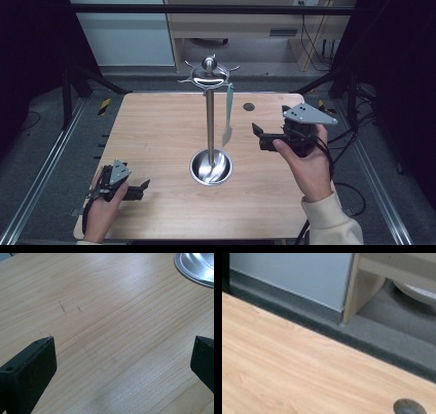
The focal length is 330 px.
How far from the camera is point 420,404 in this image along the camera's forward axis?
1.671 ft

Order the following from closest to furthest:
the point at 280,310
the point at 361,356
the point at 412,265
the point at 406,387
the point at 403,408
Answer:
1. the point at 403,408
2. the point at 406,387
3. the point at 361,356
4. the point at 412,265
5. the point at 280,310

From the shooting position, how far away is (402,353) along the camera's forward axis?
1621 millimetres

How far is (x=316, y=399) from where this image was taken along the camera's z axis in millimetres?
486

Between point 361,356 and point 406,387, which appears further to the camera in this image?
point 361,356

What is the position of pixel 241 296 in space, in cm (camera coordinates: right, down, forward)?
(-50.5, -21.3, 186.7)

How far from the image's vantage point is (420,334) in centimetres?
178.4

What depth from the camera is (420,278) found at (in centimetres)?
146.1

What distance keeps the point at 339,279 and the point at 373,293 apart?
44.7cm

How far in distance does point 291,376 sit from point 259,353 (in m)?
0.075

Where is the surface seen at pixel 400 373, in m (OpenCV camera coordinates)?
(0.119, 0.068, 0.562)

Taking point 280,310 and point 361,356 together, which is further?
point 280,310

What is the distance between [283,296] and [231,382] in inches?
54.11

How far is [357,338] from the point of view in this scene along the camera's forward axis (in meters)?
1.672

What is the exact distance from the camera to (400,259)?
1464 millimetres

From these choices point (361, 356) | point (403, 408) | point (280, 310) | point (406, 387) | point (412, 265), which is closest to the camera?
point (403, 408)

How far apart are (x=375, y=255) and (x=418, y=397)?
108.9cm

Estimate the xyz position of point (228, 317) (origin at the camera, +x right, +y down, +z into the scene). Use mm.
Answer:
(-192, -31, 622)

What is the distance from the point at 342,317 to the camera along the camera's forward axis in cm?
172.9

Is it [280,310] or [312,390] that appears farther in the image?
[280,310]

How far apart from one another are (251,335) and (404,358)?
1.129 meters

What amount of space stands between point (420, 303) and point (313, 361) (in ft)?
5.328

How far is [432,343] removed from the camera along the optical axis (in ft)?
5.675
